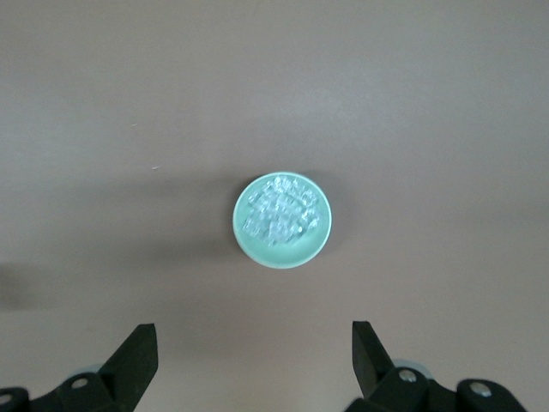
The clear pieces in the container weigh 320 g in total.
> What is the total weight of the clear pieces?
320 g
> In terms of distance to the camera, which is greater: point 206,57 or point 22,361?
Farther: point 22,361
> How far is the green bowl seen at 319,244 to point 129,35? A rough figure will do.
Roughly 39 cm.
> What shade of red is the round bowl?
It isn't red; it's pale mint green.
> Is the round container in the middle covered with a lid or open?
Open
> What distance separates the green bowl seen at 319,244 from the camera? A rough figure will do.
The green bowl seen at 319,244 sits about 46 cm away.
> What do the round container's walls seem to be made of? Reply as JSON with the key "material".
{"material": "plastic"}
